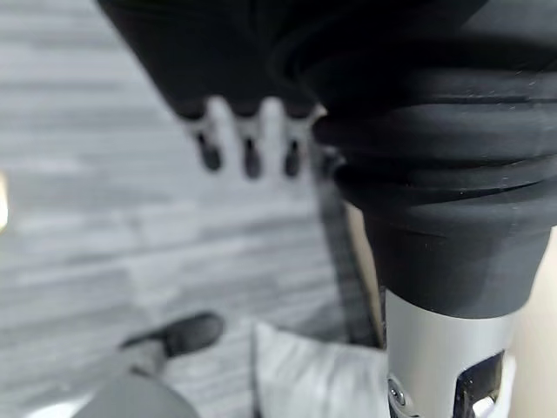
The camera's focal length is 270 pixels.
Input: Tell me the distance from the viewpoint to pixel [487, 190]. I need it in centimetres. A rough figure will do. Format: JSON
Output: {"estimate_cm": 6}
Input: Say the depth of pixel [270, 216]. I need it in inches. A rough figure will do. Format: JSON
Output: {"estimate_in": 25}
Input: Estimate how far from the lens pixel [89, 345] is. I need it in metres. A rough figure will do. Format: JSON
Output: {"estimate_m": 0.50}
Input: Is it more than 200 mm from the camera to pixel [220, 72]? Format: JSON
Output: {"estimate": false}
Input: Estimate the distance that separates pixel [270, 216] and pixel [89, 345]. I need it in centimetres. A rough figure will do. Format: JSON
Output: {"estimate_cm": 42}
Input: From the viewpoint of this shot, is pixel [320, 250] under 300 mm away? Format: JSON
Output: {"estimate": false}
